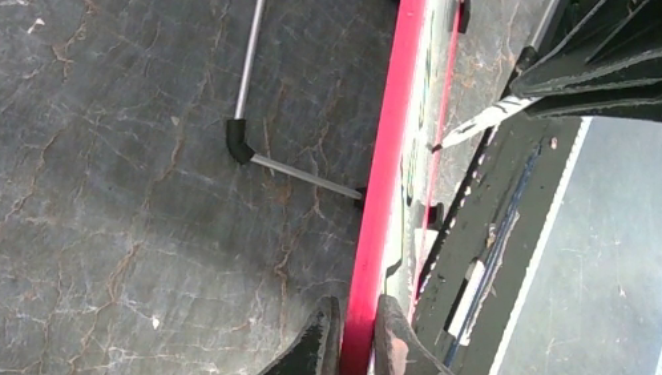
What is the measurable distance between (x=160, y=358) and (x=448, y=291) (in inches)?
9.42

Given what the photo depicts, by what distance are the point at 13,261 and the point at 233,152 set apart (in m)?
0.124

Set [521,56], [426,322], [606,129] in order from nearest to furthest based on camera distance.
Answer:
[426,322] → [521,56] → [606,129]

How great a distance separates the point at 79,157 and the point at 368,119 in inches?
7.57

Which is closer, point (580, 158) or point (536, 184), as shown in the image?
point (536, 184)

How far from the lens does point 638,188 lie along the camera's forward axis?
0.696 m

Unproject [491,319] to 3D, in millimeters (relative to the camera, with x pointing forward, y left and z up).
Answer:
(483, -139, -115)

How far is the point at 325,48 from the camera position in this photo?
14.96 inches

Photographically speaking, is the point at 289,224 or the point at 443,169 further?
the point at 443,169

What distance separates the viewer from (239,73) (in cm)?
33.9

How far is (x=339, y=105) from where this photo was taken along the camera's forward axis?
385mm

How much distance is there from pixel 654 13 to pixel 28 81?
29.7cm

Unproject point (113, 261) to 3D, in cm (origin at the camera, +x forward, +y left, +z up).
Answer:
(28.7, 10.7, -3.7)

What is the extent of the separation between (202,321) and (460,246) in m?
0.231

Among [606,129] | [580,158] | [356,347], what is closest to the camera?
[356,347]

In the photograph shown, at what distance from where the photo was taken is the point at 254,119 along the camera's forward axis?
344 mm

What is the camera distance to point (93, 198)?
283 millimetres

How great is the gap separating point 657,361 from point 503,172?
16.95 inches

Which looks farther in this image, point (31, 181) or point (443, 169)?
point (443, 169)

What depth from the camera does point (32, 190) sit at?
0.874 feet

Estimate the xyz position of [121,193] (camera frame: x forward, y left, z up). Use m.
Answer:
(0.292, 0.104, -0.004)

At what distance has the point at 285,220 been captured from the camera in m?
0.352

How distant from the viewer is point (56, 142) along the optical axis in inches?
10.79
